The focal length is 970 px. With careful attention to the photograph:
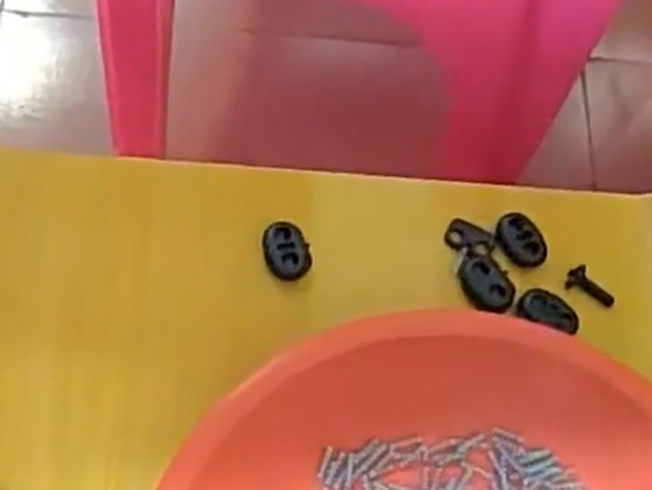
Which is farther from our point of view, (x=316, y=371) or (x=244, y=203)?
(x=244, y=203)

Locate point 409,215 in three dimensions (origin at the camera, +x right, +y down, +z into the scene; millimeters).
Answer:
(31, -11, 359)

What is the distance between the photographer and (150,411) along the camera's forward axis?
322 mm

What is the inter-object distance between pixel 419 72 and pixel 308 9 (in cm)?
13.3

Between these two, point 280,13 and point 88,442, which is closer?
point 88,442

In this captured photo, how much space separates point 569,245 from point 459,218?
0.136ft

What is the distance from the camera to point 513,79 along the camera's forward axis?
0.818 m

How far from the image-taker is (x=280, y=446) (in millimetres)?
310

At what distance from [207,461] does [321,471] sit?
0.130 feet

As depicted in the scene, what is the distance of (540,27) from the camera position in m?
0.750

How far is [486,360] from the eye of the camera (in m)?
0.318

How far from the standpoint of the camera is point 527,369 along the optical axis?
0.319m

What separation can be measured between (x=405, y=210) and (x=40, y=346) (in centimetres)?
13.9

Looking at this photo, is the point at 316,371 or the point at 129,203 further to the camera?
the point at 129,203

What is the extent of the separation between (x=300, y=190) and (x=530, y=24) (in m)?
0.452

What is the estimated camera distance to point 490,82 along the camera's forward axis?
2.709 ft

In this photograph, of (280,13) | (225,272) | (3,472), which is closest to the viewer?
(3,472)

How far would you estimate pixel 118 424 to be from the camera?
320mm

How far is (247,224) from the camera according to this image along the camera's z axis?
35.0 cm

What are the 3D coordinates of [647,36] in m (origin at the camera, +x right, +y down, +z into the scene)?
(0.351, -0.228, 1.084)

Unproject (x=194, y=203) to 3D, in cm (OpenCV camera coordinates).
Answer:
(-4.8, -1.5, 35.3)

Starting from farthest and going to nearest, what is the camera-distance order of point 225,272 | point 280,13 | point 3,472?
point 280,13 > point 225,272 > point 3,472

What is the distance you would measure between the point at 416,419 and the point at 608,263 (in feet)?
0.316
